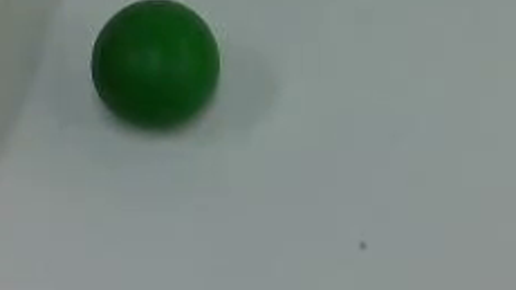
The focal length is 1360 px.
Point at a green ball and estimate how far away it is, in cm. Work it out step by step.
Pixel: (155, 52)
Endpoints: (155, 1), (155, 129)
Span in the image = 129 - 1 = 128 px
Actual span ~ 4.4 cm
Depth = focal length * actual span / span in the image = 1360 * 4.4 / 128 = 46.8 cm
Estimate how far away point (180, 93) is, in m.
0.455
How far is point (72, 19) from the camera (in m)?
0.508
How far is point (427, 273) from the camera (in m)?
0.439
